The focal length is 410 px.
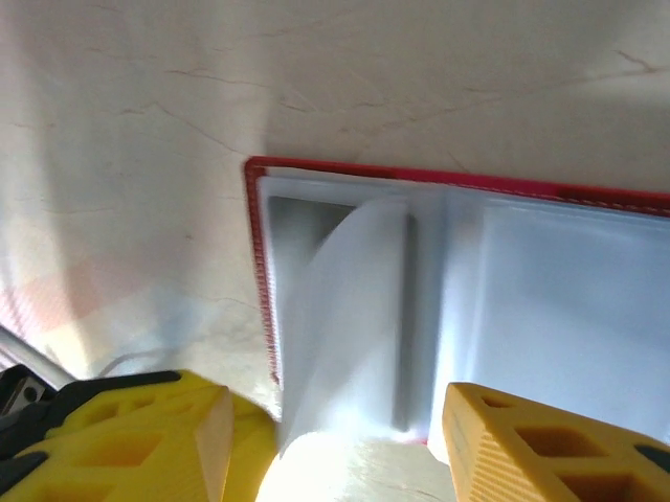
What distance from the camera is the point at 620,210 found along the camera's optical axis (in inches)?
3.68

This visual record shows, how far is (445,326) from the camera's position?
124 millimetres

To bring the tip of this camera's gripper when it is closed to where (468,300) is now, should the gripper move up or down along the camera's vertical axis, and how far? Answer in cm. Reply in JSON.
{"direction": "up", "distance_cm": 2.1}

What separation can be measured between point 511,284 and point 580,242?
2.0cm

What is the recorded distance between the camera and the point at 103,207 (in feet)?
0.73

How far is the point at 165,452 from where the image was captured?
0.06 meters

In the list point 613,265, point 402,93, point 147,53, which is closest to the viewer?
point 613,265

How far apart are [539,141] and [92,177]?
0.705ft

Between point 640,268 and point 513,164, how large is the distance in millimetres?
38

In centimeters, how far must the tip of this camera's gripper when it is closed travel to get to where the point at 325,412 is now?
4.7

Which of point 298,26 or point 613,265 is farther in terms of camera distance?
point 298,26

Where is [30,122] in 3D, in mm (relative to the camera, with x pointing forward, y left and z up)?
(234, 172, 75)

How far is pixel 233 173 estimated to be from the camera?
162 millimetres

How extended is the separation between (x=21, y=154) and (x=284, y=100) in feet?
0.70

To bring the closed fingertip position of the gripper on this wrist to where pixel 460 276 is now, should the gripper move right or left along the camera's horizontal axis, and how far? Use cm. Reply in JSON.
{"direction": "right", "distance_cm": 3.5}

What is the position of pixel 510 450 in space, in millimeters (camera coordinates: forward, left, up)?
(62, -27, -30)

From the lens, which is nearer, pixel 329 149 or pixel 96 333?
pixel 329 149

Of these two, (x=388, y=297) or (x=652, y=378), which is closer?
(x=652, y=378)

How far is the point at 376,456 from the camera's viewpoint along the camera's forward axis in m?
0.18

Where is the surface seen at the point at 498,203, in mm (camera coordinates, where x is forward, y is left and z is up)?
(104, -43, 12)

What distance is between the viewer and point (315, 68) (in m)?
0.13

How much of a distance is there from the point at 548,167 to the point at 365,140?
5.2 cm

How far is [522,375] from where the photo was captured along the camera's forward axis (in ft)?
0.38

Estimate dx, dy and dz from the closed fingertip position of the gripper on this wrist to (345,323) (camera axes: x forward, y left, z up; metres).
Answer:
(0.036, -0.003, 0.013)

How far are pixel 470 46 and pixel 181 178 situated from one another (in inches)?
5.05

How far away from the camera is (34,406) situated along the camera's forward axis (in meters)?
0.13

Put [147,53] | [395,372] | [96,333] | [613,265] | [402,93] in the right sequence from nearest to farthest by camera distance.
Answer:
[613,265] < [402,93] < [395,372] < [147,53] < [96,333]
